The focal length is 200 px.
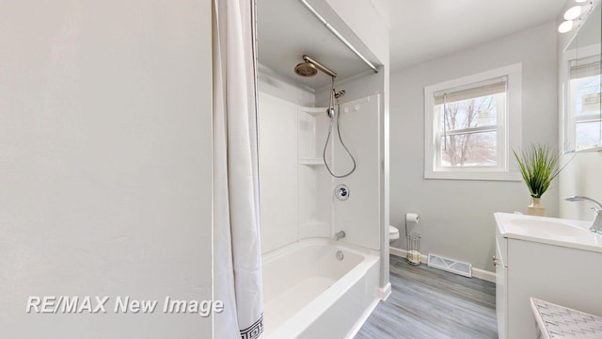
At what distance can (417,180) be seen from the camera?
2432 mm

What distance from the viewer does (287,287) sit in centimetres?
182

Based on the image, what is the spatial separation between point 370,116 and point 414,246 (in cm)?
173

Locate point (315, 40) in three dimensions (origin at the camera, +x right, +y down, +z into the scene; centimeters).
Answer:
(10, -92, 142)

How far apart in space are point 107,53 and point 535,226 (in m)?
2.02

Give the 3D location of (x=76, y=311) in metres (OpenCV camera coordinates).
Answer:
(-0.32, 0.20, 0.28)

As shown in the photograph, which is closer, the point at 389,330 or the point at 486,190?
the point at 389,330

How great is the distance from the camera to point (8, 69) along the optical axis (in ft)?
0.77

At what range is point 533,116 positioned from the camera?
5.92ft

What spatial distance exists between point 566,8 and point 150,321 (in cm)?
295

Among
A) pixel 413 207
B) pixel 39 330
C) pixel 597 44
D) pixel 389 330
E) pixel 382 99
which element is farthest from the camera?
pixel 413 207

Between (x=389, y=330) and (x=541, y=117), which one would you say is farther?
(x=541, y=117)

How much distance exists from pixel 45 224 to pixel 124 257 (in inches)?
4.1

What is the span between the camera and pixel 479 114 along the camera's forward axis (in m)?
2.11

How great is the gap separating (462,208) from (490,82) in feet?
4.30

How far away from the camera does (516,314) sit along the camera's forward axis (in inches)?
40.3

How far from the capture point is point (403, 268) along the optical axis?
224cm

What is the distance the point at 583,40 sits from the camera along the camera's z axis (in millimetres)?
1166

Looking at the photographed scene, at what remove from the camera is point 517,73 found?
6.12ft

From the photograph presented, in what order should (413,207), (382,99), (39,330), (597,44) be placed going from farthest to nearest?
(413,207), (382,99), (597,44), (39,330)

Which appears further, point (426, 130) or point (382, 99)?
point (426, 130)

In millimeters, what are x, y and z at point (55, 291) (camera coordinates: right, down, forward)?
(-320, 158, 260)

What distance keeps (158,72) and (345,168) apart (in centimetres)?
181
